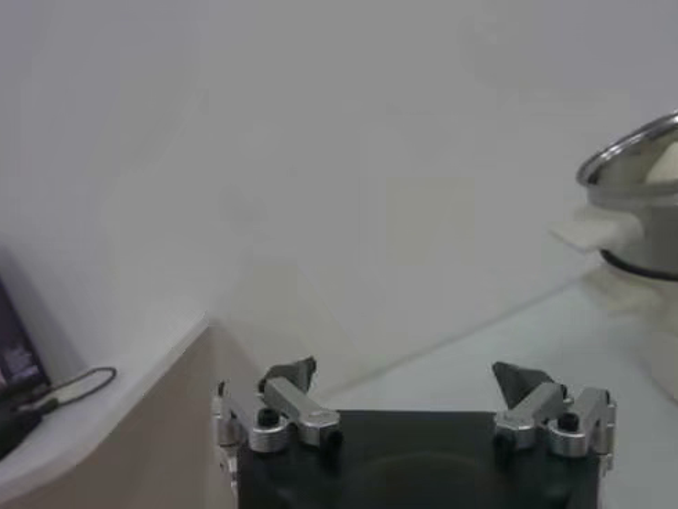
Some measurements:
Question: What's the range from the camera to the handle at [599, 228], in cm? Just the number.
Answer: 34.9

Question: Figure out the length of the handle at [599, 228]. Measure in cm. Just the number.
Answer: 6.7

